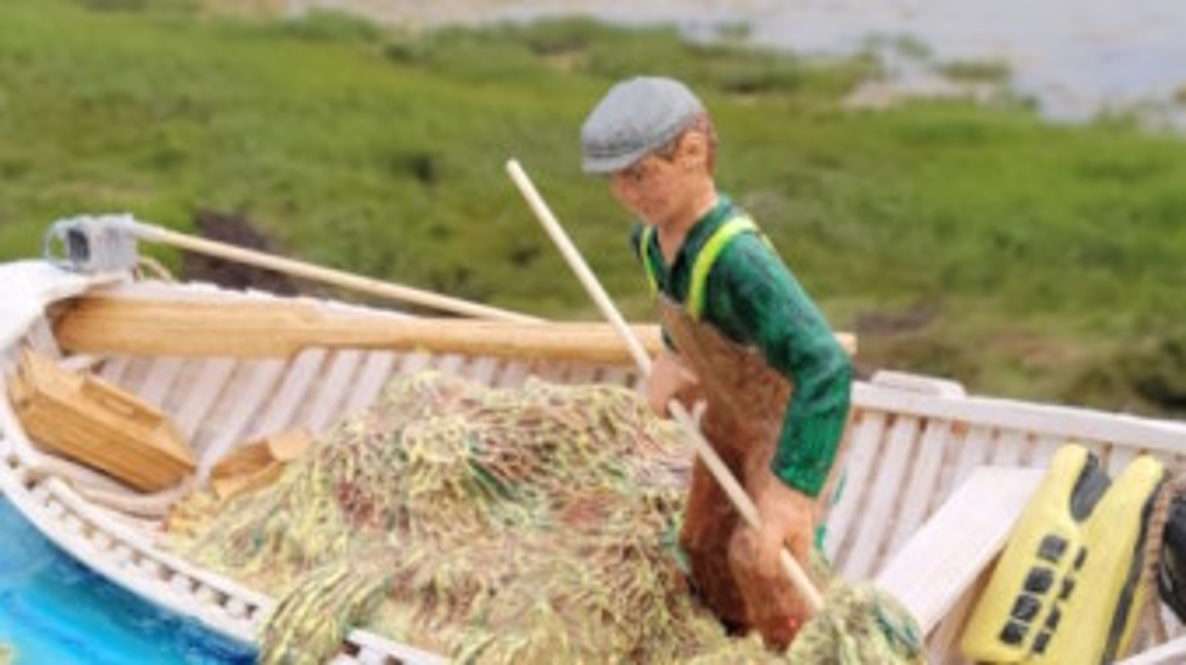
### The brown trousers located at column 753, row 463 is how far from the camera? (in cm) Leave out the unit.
87.8

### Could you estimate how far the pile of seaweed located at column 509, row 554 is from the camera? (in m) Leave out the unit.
0.910

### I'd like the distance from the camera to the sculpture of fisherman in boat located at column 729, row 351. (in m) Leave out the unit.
0.860

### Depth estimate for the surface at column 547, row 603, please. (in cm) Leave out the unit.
88.2

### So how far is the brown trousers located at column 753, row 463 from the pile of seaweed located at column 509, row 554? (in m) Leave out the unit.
0.082

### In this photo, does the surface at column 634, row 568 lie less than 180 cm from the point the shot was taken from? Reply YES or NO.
YES

